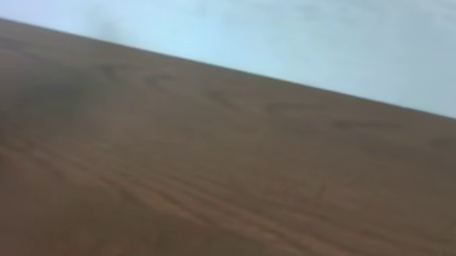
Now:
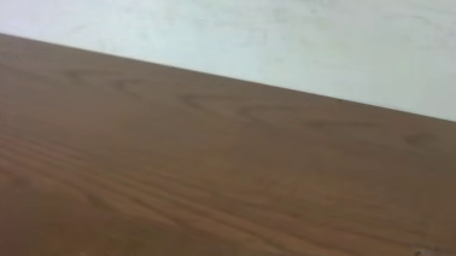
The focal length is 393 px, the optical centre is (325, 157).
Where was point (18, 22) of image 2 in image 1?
[58, 16]
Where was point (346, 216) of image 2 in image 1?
[372, 221]
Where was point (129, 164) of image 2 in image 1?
[160, 160]
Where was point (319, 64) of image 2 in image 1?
[348, 63]
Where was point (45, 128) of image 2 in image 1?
[81, 122]
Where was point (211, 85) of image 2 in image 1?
[240, 81]
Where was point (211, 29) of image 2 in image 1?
[242, 26]
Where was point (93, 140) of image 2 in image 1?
[126, 135]
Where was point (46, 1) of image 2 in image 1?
out of view
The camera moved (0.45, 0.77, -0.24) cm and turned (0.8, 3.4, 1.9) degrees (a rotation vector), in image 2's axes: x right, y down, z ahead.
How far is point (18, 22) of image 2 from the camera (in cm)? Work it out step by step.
Match in image 1: (58, 16)
Lens distortion: small
Corrected for the turn = (58, 16) rotated by (-0.8, -3.4, -1.9) degrees = (19, 26)
Shift in y = 26 - 22 = 4 px, too small to triangulate
Estimated depth ~ 70.2 cm
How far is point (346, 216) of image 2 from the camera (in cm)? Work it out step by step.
Match in image 1: (372, 221)
Lens distortion: small
Corrected for the turn = (372, 221) rotated by (-0.8, -3.4, -1.9) degrees = (351, 225)
Shift in y = 225 - 216 = 9 px, too small to triangulate
Estimated depth ~ 38.4 cm
